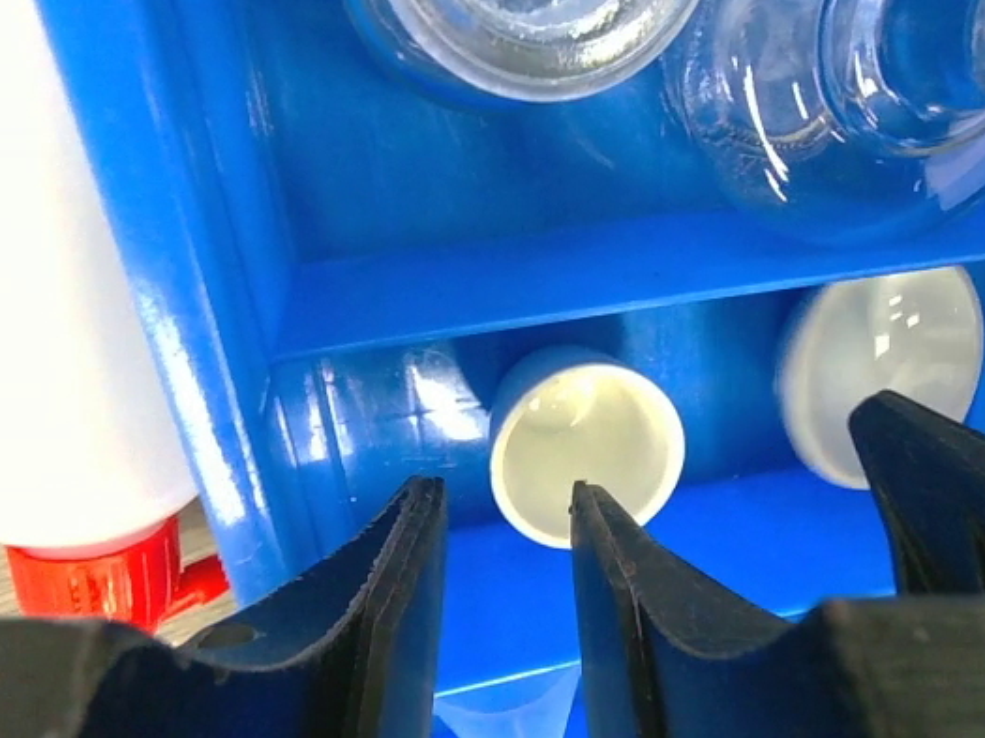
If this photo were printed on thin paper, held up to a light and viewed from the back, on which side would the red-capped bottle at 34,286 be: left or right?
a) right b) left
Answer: a
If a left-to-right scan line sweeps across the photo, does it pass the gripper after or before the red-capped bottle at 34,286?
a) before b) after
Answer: b
